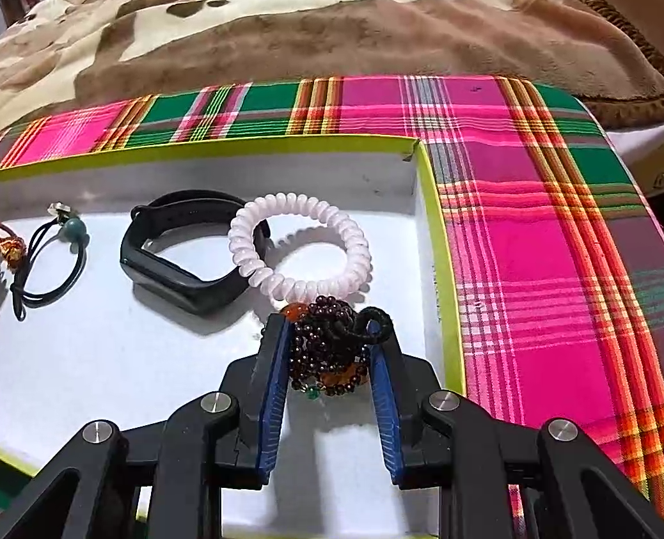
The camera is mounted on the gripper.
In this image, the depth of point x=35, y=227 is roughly 19.2 cm.
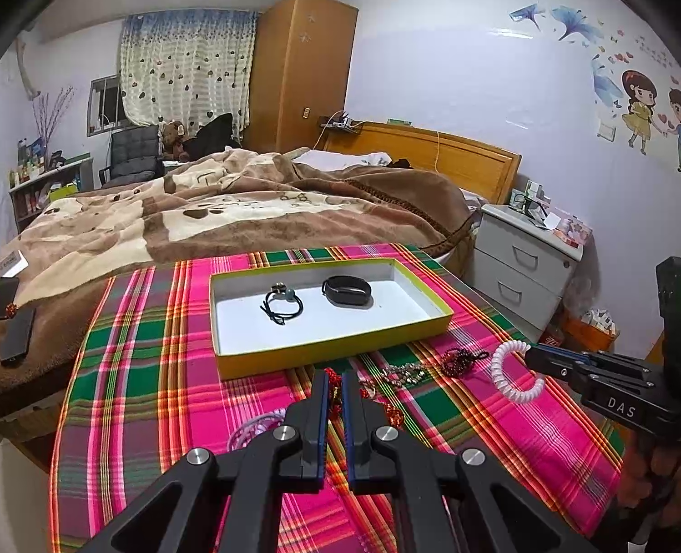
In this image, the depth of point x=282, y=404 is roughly 22.3 cm.
